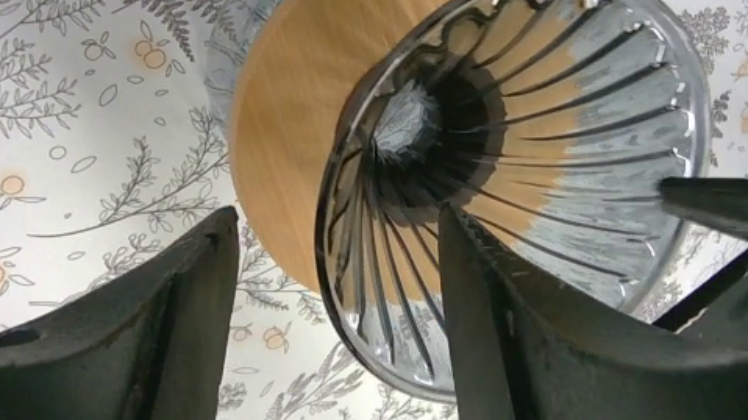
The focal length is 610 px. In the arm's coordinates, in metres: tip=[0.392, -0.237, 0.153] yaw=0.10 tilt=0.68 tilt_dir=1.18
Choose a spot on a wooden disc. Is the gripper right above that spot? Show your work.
Wooden disc: pixel (355, 10)
Where the gripper would land: (336, 221)
Gap right in the image ≈ 0.018 m
Gap up in the image ≈ 0.048 m
Image right, in the arm's axes = (cos(yaw), sin(yaw)) = (cos(0.10), sin(0.10)) = (0.995, 0.100)
Image up, in the arm's axes = (-sin(yaw), cos(yaw)) = (-0.100, 0.995)
Move = gap right · image right + gap up · image up = 0.018 · (0.995, 0.100) + 0.048 · (-0.100, 0.995) = (0.013, 0.050) m
Target = tip + move = (0.392, -0.237) + (0.013, 0.050) = (0.405, -0.187) m
Length of the move = √(0.013² + 0.050²) = 0.052 m
Lined up (within 0.02 m)? 0.052 ≥ 0.02, so no
